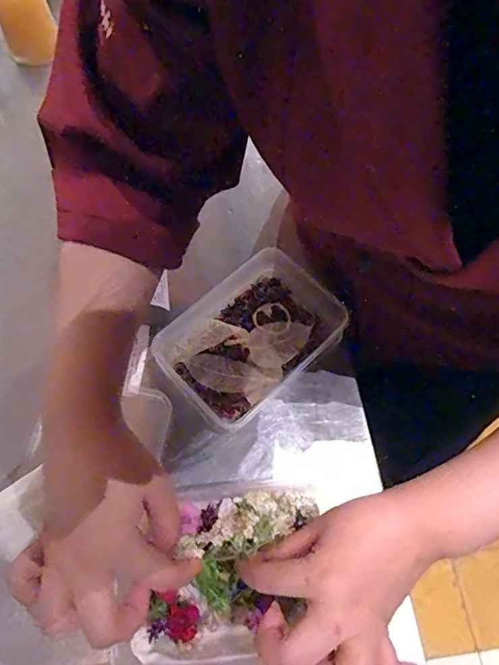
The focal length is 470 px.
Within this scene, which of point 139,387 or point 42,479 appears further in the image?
point 139,387

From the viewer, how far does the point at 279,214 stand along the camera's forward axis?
1.879ft

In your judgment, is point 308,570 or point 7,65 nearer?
point 308,570

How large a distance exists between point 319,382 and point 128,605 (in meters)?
0.28

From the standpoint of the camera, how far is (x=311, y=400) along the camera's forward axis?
18.96 inches

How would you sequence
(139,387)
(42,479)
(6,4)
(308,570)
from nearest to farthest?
1. (308,570)
2. (42,479)
3. (139,387)
4. (6,4)

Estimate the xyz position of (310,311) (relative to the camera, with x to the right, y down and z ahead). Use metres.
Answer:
(0.064, -0.022, 0.494)

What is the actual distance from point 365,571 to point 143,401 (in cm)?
27.0

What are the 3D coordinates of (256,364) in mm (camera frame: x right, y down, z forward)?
(7, 32, 465)

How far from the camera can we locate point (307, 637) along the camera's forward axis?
0.876 feet

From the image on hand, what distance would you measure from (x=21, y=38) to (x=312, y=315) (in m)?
0.62

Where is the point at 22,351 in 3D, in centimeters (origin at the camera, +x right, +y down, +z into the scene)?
(-24.4, 2.0, 50.4)

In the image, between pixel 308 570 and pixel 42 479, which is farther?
pixel 42 479

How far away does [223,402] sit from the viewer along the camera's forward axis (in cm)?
46.2

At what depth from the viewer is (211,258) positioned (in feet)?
1.93

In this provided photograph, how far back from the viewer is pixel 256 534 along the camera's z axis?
0.33 metres

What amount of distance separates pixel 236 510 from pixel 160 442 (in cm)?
11.6

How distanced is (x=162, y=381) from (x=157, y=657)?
229 mm

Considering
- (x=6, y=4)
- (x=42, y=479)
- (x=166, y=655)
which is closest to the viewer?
(x=166, y=655)

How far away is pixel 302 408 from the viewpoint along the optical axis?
1.566 feet

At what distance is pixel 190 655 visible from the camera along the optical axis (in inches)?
13.35

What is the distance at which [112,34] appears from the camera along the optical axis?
0.29 metres

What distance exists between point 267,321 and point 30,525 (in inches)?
11.32
